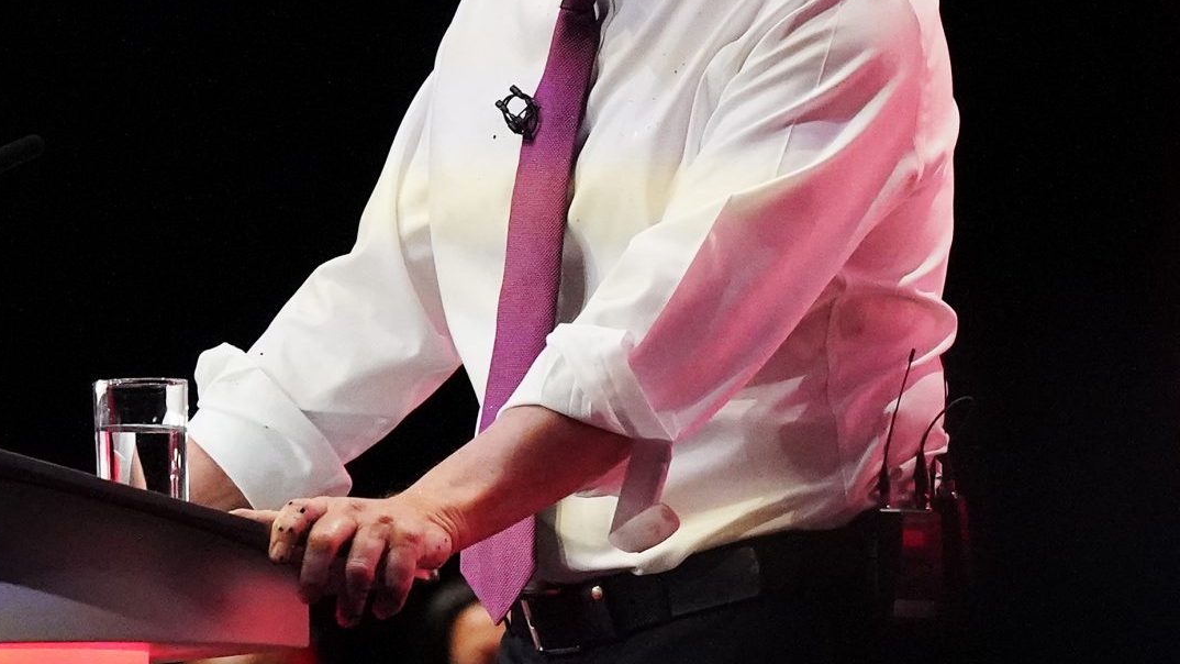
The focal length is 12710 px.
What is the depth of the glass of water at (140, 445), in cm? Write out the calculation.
Opposite edges: (146, 378), (146, 490)
Actual size ≈ 7.4 cm
Apparent size = 490 - 378 = 112 px
Depth = focal length * actual size / apparent size = 12710 * 7.4 / 112 = 839.8 cm
